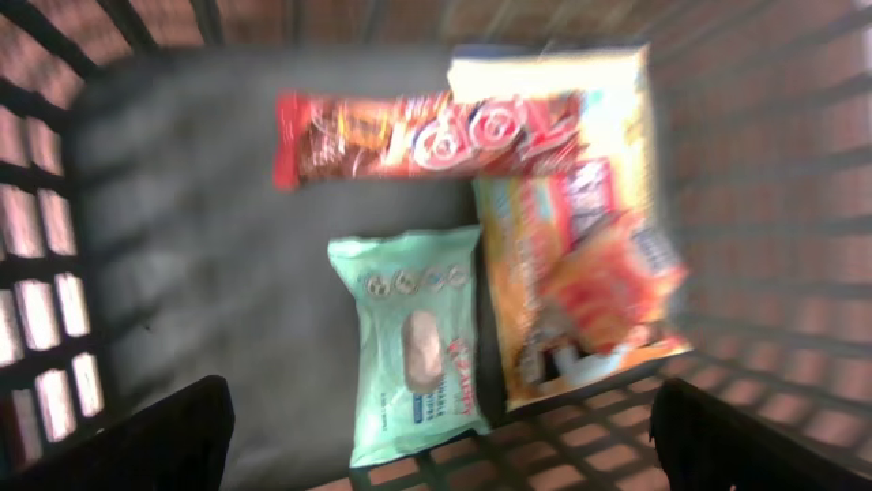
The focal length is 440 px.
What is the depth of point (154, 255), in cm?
21.4
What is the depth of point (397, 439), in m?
0.240
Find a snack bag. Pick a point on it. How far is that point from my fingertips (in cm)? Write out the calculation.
Where the fingertips would meet: pixel (434, 402), depth ≈ 9.5 cm
Snack bag: pixel (406, 277), depth ≈ 23.6 cm
Forward = object depth − fingertip depth = 23.6 − 9.5 = 14.1 cm
Right of the fingertips ≈ -1.6 cm
Down from the fingertips ≈ -1.7 cm
Straight-line distance = √(forward² + right² + down²) = √(14.1² + (-1.6)² + (-1.7)²) = 14.3 cm
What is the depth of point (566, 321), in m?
0.237
